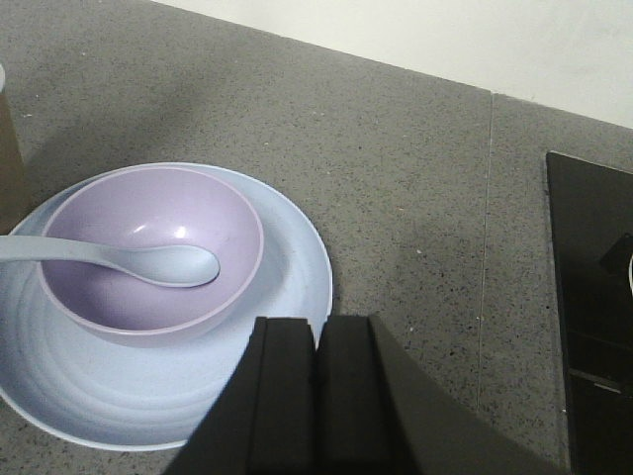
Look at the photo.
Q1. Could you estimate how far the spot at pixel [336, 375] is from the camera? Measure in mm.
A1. 92

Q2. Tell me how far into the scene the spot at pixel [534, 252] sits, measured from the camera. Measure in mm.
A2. 427

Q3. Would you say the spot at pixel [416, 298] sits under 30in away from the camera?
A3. yes

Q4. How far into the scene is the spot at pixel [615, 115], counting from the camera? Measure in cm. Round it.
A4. 58

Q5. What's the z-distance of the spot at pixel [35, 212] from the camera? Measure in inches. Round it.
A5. 14

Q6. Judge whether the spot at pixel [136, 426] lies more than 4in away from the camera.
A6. yes

